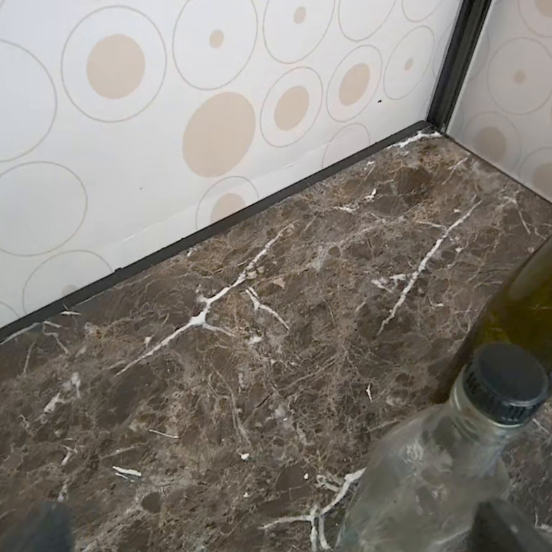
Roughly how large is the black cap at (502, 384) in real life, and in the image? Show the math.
Physical span ≈ 2.9 cm
Opposite edges: (482, 412), (527, 352)
Span in the image = √((527 - 482)² + (412 - 352)²) = 75 px
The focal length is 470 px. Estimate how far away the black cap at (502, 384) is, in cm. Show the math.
Distance = focal length · physical span / span in the image = 470 · 2.9 / 75 = 18.2 cm
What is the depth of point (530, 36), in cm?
66.8
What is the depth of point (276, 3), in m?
0.513
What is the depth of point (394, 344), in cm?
50.5
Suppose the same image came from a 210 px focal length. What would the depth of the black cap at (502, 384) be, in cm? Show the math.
Distance = focal length · physical span / span in the image = 210 · 2.9 / 75 = 8.1 cm
